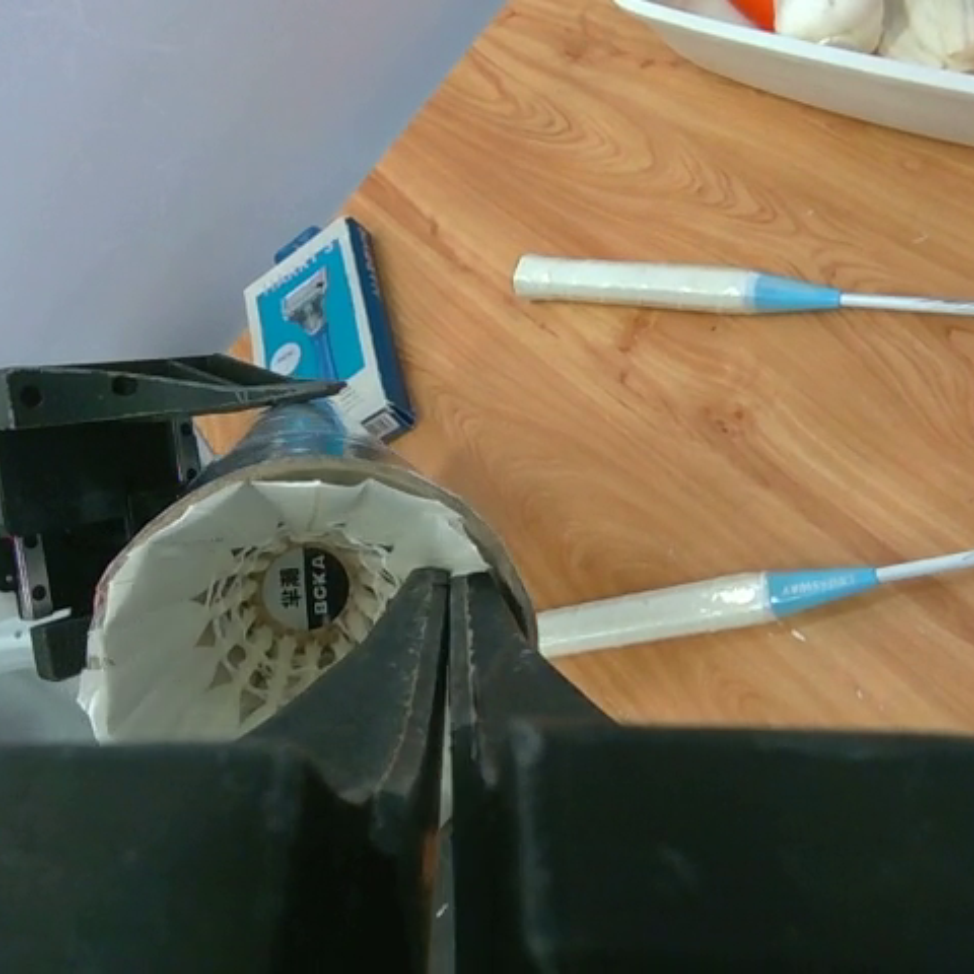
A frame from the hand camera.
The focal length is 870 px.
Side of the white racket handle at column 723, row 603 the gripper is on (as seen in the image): left
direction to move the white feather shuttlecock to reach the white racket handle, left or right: right
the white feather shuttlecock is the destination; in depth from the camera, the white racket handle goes closer
